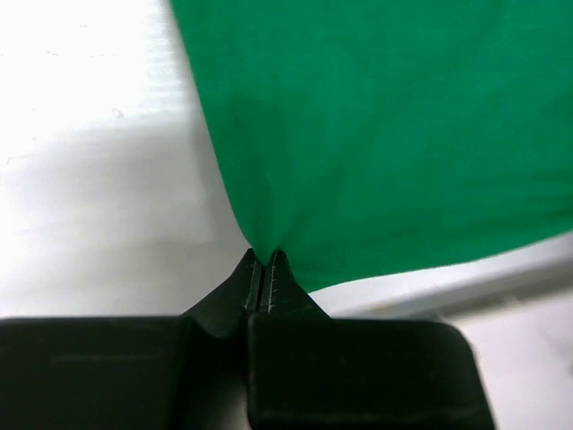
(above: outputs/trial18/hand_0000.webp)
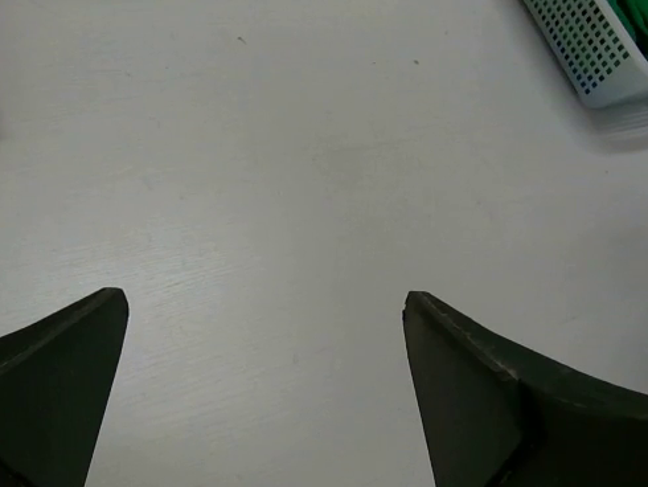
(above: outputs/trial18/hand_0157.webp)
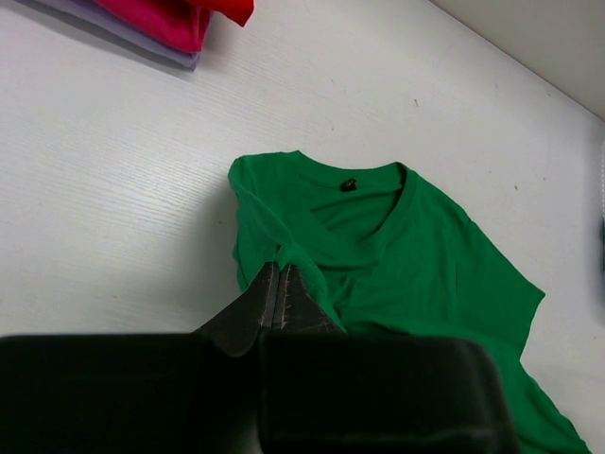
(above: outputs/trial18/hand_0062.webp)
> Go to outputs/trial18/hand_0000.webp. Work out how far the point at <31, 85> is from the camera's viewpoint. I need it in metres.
0.126 meters
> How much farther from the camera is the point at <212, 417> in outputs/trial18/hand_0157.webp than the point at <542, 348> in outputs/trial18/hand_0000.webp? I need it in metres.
0.079 meters
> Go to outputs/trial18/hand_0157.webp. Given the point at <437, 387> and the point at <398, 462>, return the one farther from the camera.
The point at <398, 462>
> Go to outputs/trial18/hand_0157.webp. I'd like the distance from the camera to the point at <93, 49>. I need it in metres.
0.465 meters
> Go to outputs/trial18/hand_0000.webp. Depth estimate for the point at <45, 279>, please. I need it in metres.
0.162 meters
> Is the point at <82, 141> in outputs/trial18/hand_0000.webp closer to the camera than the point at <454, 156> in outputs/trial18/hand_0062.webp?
Yes
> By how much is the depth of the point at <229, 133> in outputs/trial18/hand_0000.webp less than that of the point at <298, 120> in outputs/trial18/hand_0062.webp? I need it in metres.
0.251 meters
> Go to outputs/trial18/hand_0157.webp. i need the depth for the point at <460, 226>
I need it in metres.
0.539 meters
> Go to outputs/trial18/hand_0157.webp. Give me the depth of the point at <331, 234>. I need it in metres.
0.482 meters
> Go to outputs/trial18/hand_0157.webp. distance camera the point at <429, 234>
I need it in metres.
0.521 meters
